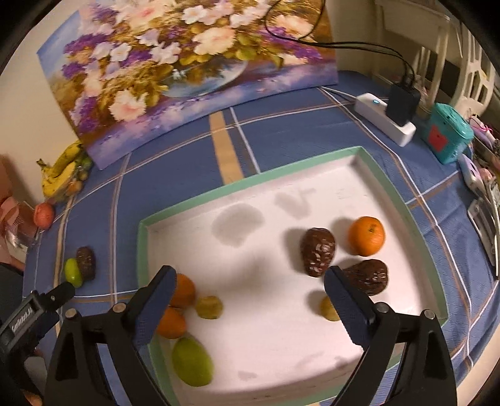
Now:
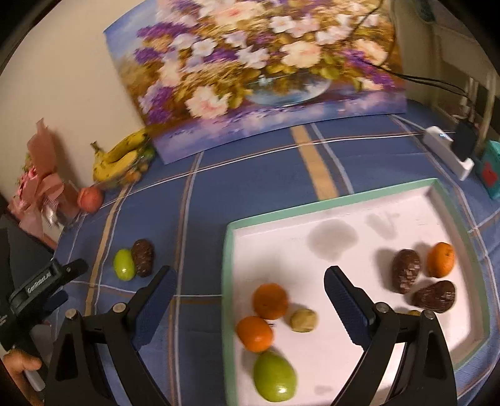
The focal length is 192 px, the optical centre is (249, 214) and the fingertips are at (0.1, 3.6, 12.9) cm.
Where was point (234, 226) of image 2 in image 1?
[145, 223]
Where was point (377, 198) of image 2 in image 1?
[287, 175]
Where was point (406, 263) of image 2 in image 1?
[313, 244]
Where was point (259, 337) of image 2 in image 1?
[172, 325]
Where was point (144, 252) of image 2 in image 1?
[85, 258]
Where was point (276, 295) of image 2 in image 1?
[183, 285]
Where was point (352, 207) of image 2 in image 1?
[257, 189]
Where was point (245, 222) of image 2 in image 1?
[154, 218]
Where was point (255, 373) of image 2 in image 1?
[174, 358]
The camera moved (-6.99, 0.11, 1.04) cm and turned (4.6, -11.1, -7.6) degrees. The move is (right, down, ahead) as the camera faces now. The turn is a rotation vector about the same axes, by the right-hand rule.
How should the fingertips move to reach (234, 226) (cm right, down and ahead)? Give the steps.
Same point in image 1: (145, 223)
Lens distortion: too large to triangulate
Depth ≈ 22.2 cm
Right of the camera = (x - centre x) · depth / focal length = (234 - 249) · 22.2 / 192 = -1.7 cm
Down from the camera = (y - centre y) · depth / focal length = (226 - 214) · 22.2 / 192 = 1.4 cm
Offset = (right, down, depth) - fingertips = (-1.7, 1.4, 22.2) - (0.1, 3.6, 12.9) = (-1.8, -2.2, 9.3) cm
Would closing now pinch that exact spot? no
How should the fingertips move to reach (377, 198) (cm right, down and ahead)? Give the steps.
Same point in image 1: (287, 175)
Lens distortion: too large to triangulate
Depth ≈ 19.6 cm
Right of the camera ≈ 15.7 cm
Down from the camera ≈ -1.9 cm
Offset = (right, down, depth) - fingertips = (15.7, -1.9, 19.6) - (0.1, 3.6, 12.9) = (15.6, -5.5, 6.7) cm
Would closing now pinch that exact spot? no
